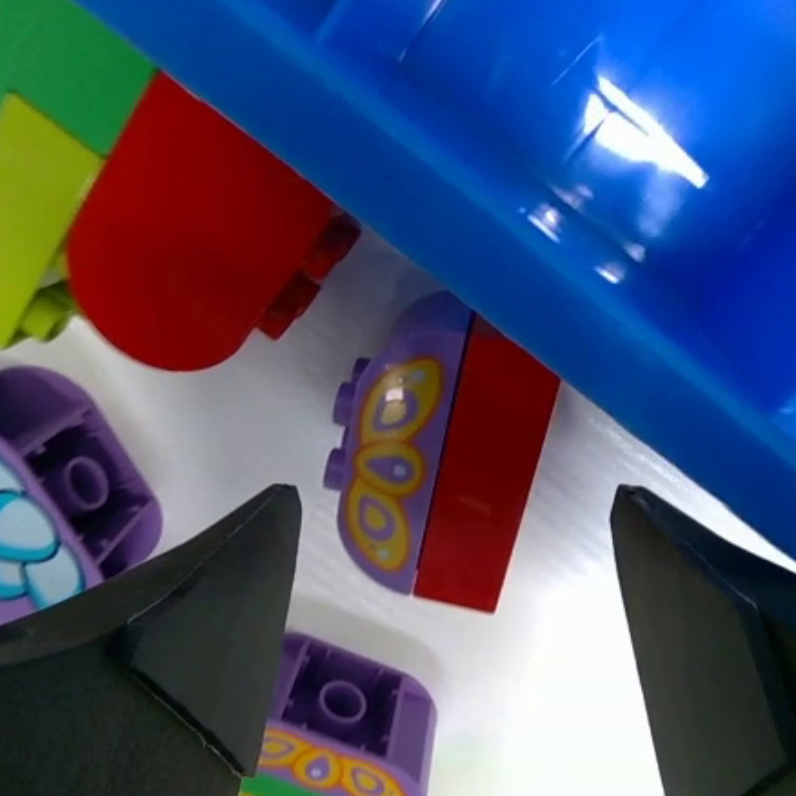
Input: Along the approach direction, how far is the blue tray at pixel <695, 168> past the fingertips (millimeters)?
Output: Close to 49 millimeters.
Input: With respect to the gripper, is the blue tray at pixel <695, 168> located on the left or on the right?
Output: The answer is right.
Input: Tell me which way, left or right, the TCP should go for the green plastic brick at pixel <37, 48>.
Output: Going by the photo, left.
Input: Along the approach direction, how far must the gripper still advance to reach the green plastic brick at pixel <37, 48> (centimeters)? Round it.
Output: 4 centimeters or so.
